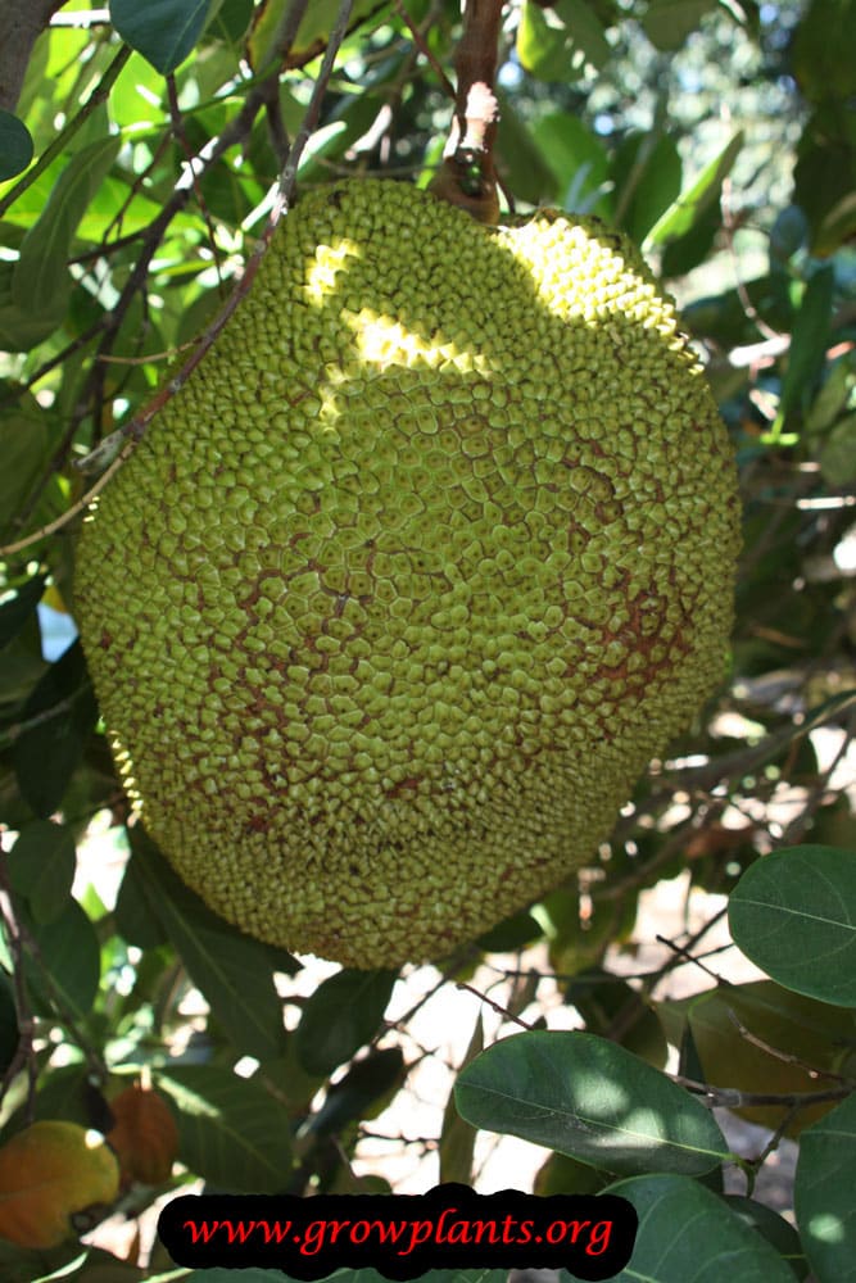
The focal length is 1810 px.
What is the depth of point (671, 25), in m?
1.13
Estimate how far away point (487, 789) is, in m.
0.90
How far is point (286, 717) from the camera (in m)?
0.86
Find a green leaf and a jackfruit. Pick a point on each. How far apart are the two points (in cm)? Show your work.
Green leaf: pixel (588, 1105), depth ≈ 72.4 cm
Jackfruit: pixel (410, 571), depth ≈ 84.6 cm
Difference across the image ≈ 23.0 cm
Depth difference = 84.6 - 72.4 = 12.2 cm
Distance = √(difference across the image² + depth difference²) = √(23.0² + 12.2²) = 26.0 cm
